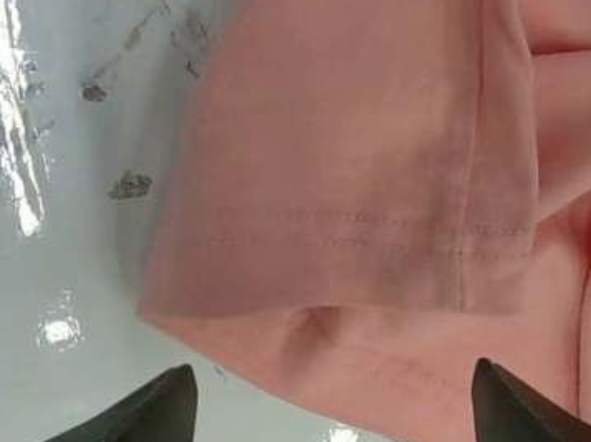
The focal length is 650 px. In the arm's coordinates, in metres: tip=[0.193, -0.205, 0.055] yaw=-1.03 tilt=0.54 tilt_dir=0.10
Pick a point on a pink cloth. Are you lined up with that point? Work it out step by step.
Pink cloth: pixel (540, 138)
Going straight down, the gripper lands at: (295, 309)
Gap right in the image ~ 0.063 m
Gap up in the image ~ 0.049 m
Image right, in the arm's axes = (cos(yaw), sin(yaw)) = (cos(-1.03), sin(-1.03)) = (0.515, -0.857)
Image up, in the arm's axes = (-sin(yaw), cos(yaw)) = (0.857, 0.515)
Move = gap right * image right + gap up * image up = 0.063 * (0.515, -0.857) + 0.049 * (0.857, 0.515) = (0.074, -0.029) m
New position = tip + move = (0.193, -0.205) + (0.074, -0.029) = (0.267, -0.234) m
Distance to move = sqrt(0.074**2 + (-0.029)**2) = 0.079 m
Lined up (within 0.02 m)? 0.079 >= 0.02, so no
